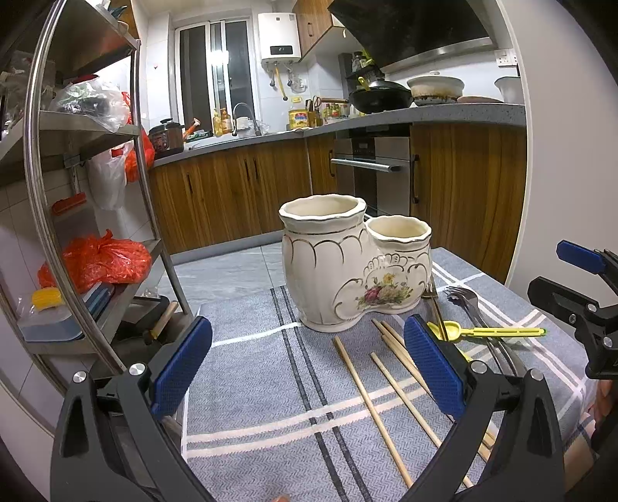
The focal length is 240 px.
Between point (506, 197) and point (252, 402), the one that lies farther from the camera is point (506, 197).
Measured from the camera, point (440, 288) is 294 millimetres away.
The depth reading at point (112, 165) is 647 millimetres.
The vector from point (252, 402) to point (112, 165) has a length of 969 millimetres.
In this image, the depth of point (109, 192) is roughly 722 millimetres.
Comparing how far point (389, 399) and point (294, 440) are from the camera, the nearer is point (294, 440).
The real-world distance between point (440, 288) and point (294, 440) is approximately 267 millimetres.
